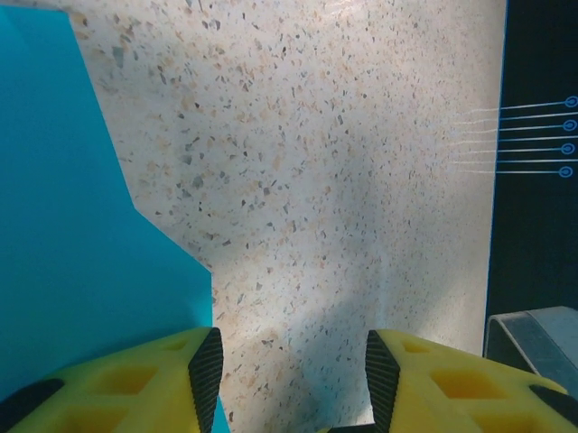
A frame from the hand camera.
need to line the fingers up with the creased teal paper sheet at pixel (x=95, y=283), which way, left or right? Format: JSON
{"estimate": "left"}

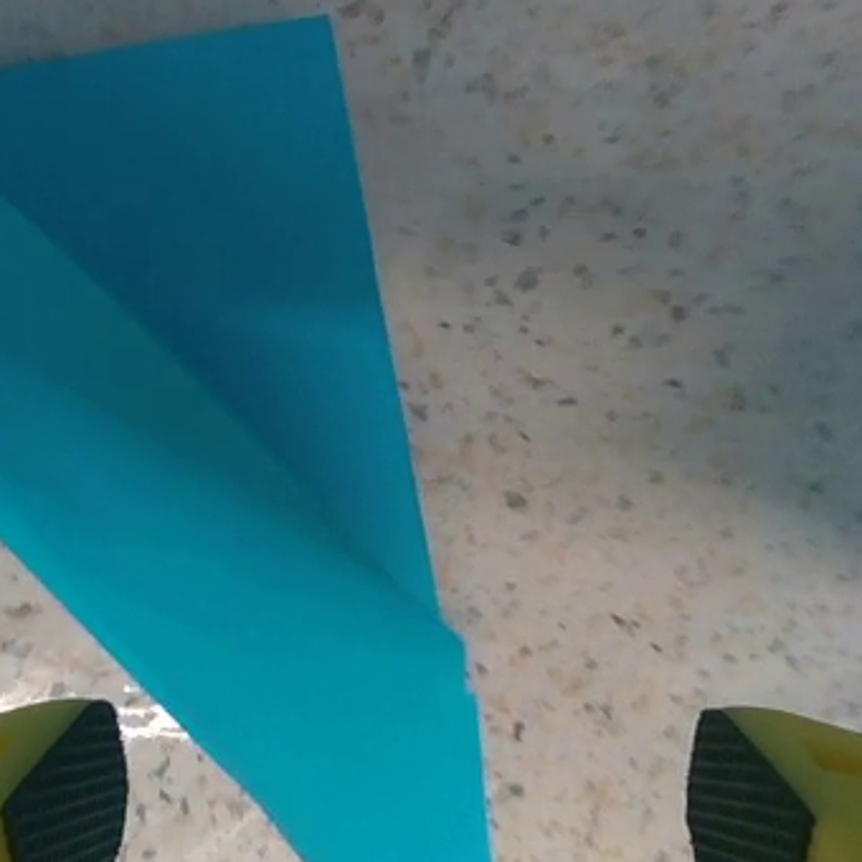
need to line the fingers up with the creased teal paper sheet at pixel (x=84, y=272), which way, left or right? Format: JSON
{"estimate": "left"}

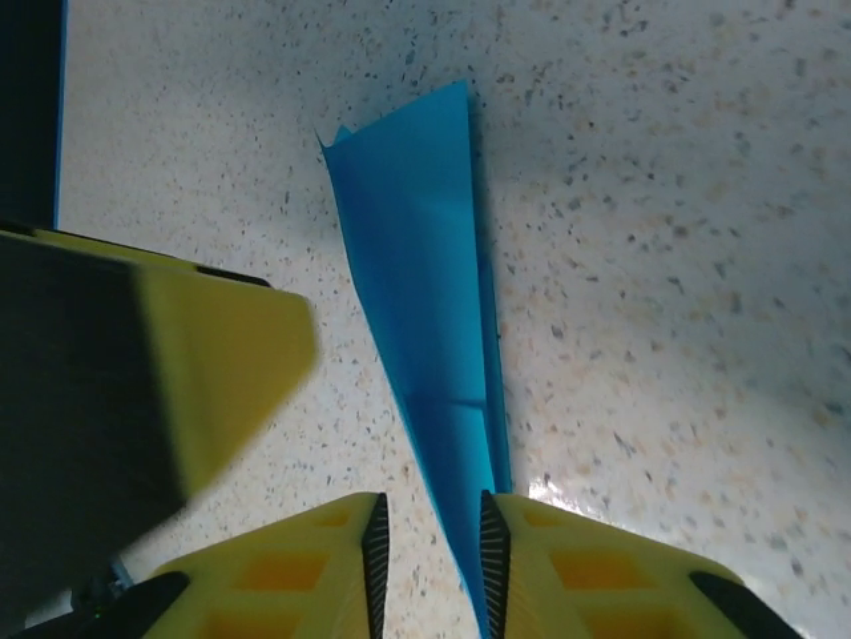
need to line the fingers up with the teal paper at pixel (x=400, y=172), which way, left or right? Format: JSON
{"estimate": "left"}

